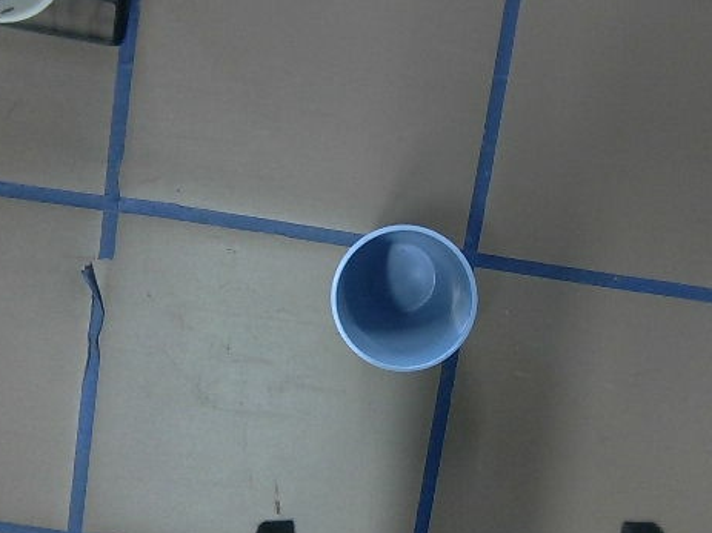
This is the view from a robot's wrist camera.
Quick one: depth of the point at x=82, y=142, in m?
Approximately 0.484 meters.

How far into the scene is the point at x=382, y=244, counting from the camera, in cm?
Approximately 48.2 centimeters.

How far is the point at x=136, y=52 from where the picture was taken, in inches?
Approximately 18.8 inches.

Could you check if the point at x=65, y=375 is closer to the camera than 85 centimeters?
Yes.

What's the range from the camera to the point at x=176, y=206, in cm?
Approximately 48.5 centimeters.

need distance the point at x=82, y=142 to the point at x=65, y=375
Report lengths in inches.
Approximately 6.3 inches.

